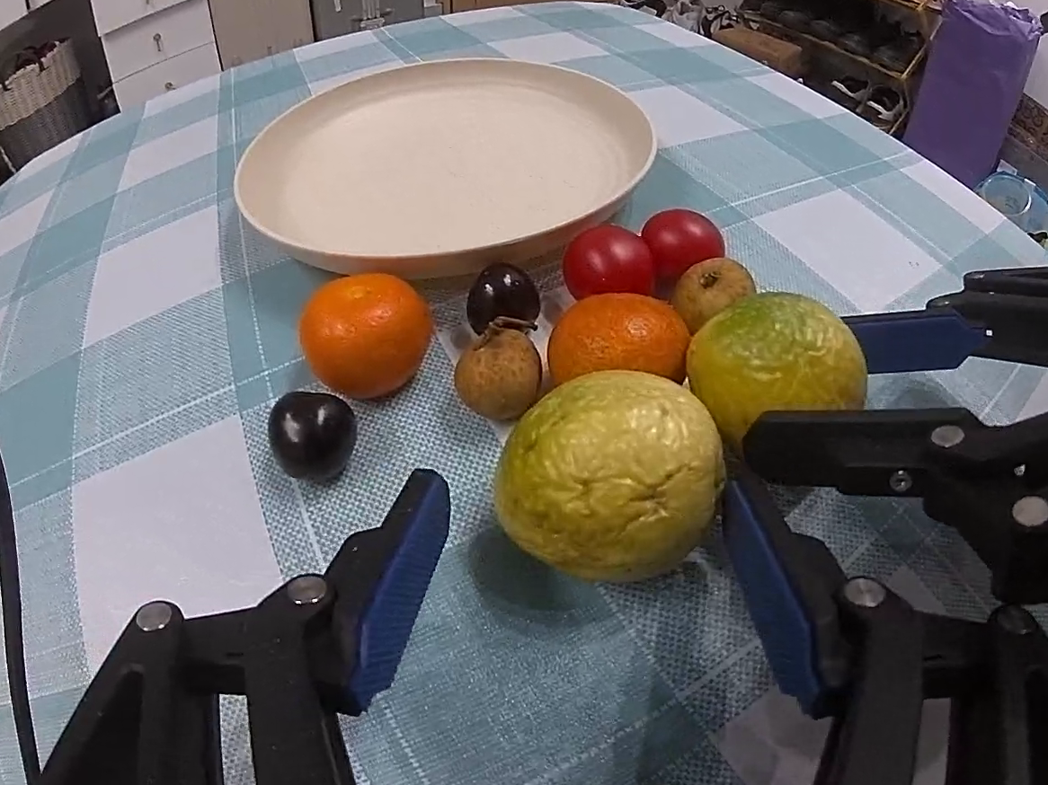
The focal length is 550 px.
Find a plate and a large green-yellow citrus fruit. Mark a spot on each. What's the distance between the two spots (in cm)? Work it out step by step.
Plate: at (456, 165), depth ~ 25.7 cm
Large green-yellow citrus fruit: at (610, 473), depth ~ 10.5 cm
Gap in the image plane ~ 12.9 cm
Depth gap = 25.7 - 10.5 = 15.2 cm
Total distance = sqrt(gap in the image plane**2 + depth gap**2) = sqrt(12.9**2 + 15.2**2) = 19.9 cm
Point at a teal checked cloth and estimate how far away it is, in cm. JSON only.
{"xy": [576, 762], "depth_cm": 9.8}
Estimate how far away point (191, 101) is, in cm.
34.6
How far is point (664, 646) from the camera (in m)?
0.120
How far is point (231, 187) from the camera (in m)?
0.251
